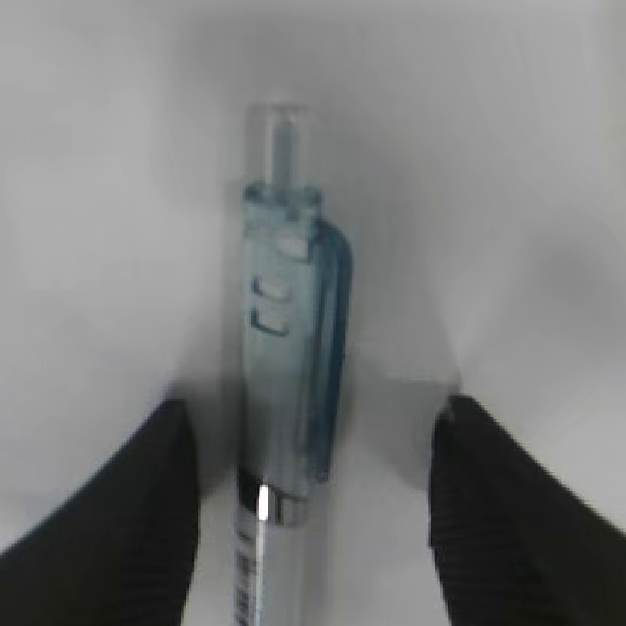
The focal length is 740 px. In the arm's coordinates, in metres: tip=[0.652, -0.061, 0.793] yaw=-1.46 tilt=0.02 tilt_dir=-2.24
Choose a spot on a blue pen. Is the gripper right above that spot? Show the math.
Blue pen: pixel (280, 431)
Going straight down, the gripper lands at: (308, 420)
Offset right in the image ≈ -0.004 m
Offset up in the image ≈ 0.006 m
Image right, in the arm's axes = (cos(yaw), sin(yaw)) = (cos(-1.46), sin(-1.46)) = (0.111, -0.994)
Image up, in the arm's axes = (-sin(yaw), cos(yaw)) = (0.994, 0.111)
Move = offset right × image right + offset up × image up = -0.004 × (0.111, -0.994) + 0.006 × (0.994, 0.111) = (0.006, 0.005) m
Goal = tip + move = (0.652, -0.061) + (0.006, 0.005) = (0.658, -0.056) m
Distance to move = √(0.006² + 0.005²) = 0.008 m
Lined up (within 0.02 m)? 0.008 < 0.02, so yes
